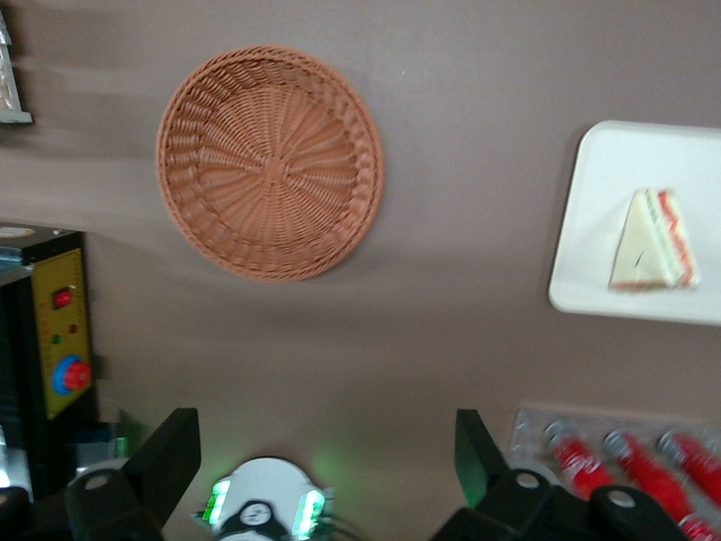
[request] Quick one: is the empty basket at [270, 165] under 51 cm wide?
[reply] yes
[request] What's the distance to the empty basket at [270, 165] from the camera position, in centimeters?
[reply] 59.5
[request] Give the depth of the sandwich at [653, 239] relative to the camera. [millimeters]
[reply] 576
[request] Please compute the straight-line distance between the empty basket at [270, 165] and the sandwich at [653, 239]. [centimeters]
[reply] 52.2
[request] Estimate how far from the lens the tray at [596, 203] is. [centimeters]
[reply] 60.6
